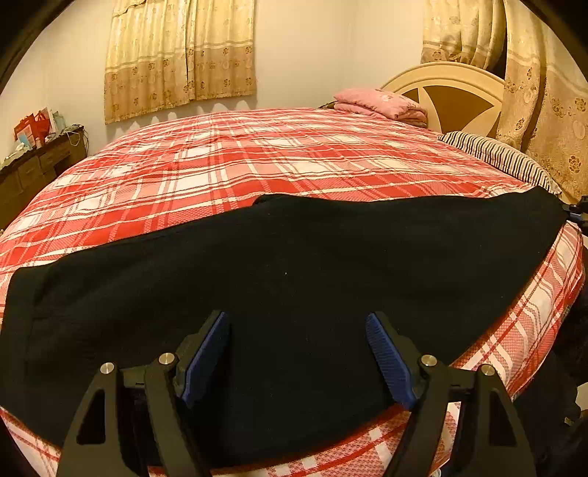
In this picture, how far from the camera is the red plaid bedspread located at <228, 161> (centimetres)? -> 31.1 cm
Quick one: depth of the black knit pants located at <287, 279> (centimetres)? -> 12.6 cm
How far off is the surface at <350, 106> from whoever took this picture (centimetres)? -> 126.6 cm
From the camera, how far is the surface at <258, 302> (centimetres)? -> 11.4 cm
